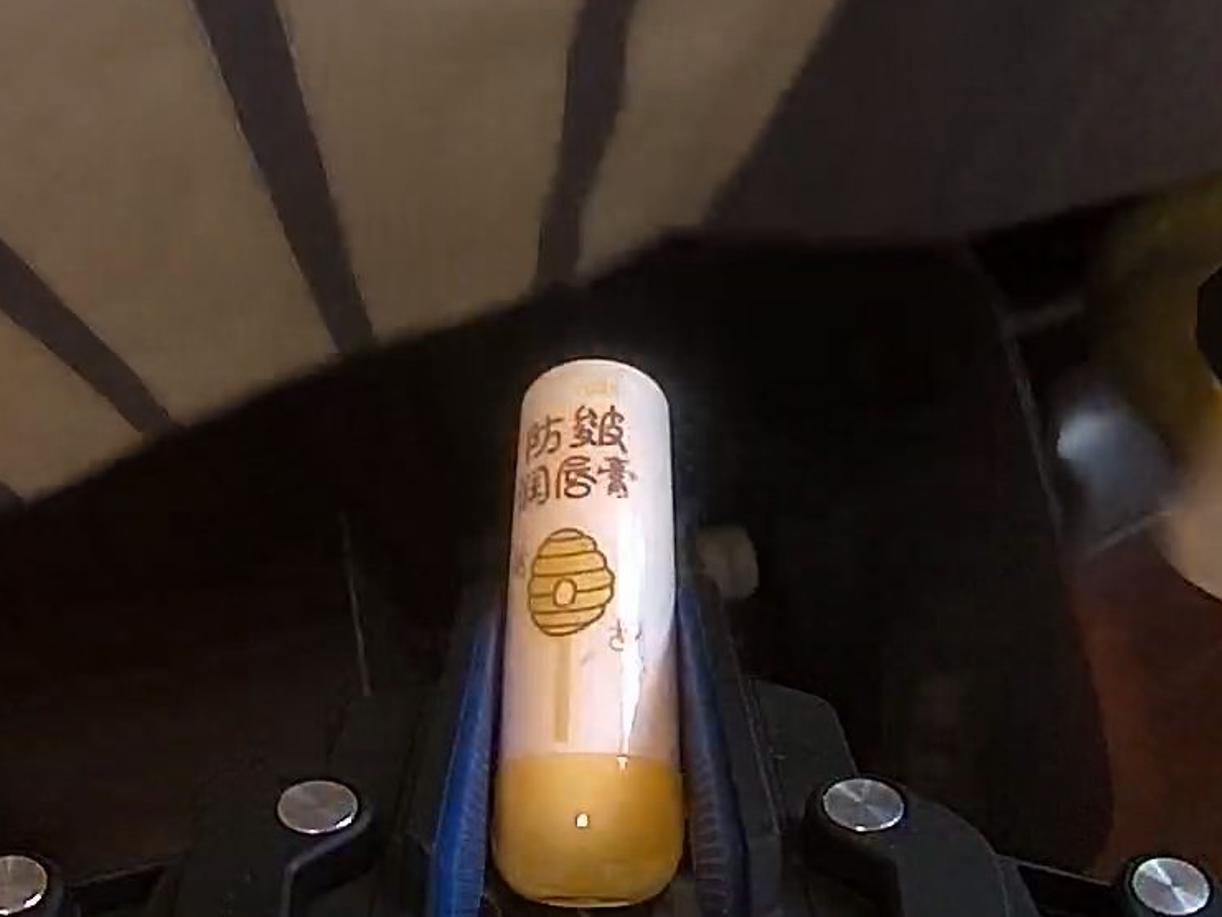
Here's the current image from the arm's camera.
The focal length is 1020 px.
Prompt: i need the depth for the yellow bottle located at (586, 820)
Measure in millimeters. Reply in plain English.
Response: The range from the camera to the yellow bottle located at (586, 820) is 95 mm.

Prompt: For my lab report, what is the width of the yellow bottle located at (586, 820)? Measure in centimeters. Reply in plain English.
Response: To grasp the yellow bottle located at (586, 820), the gripper must open about 1.8 cm.

